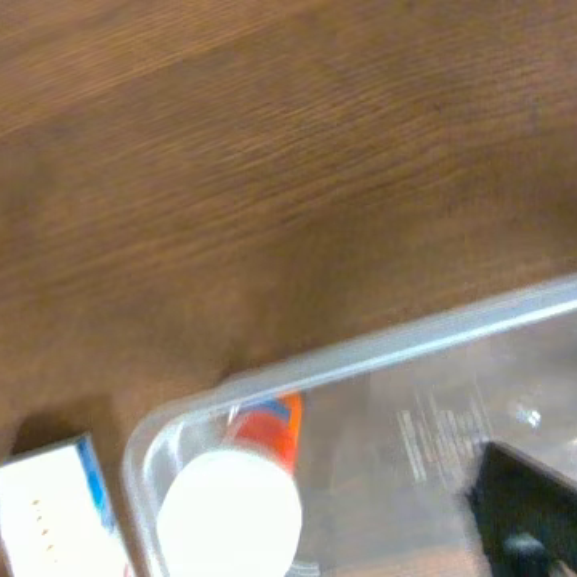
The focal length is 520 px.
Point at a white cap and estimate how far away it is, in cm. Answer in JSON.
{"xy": [228, 526], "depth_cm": 13.0}
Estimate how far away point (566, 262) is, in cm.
25.0
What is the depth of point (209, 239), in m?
0.272
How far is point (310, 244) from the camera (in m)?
0.266
